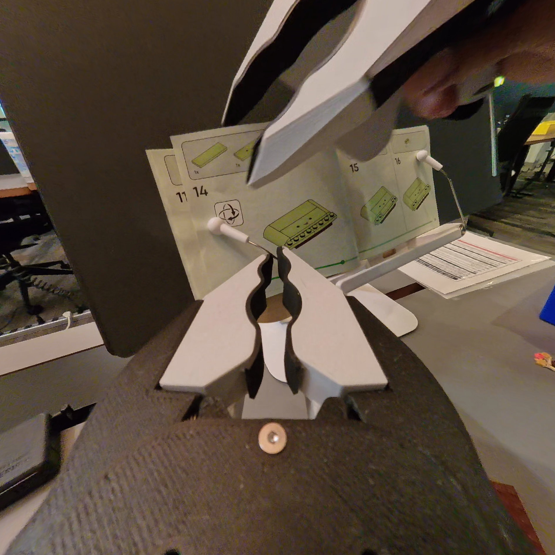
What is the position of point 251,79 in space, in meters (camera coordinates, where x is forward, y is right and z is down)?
(0.121, -0.014, -0.103)

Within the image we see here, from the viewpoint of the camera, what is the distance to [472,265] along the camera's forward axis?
457mm

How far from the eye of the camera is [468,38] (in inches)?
3.84

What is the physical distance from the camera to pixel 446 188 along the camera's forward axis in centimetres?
26.1

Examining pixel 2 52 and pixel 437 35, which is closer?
pixel 437 35

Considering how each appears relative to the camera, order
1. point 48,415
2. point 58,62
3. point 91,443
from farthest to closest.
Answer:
point 48,415 > point 58,62 > point 91,443

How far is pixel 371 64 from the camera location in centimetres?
7.8

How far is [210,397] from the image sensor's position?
0.063m

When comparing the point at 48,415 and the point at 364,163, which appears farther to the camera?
the point at 48,415

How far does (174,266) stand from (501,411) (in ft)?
1.050

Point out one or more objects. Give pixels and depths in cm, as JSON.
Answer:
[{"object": "instruction booklet", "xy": [300, 209], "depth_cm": 16.6}, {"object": "white book stand", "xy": [391, 313], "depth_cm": 34.9}, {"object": "black panel", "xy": [117, 118], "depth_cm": 11.9}, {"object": "blue bin", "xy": [549, 307], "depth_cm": 31.3}, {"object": "desk", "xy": [470, 355], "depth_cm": 28.4}]

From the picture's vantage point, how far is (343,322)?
0.279ft

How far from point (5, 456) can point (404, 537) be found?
31.3cm

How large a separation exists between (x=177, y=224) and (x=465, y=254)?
574mm

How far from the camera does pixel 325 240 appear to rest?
0.175 m

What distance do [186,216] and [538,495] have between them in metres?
0.320

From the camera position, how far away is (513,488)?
178 millimetres

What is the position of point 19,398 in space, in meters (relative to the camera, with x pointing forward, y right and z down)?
(0.264, -0.290, 0.136)
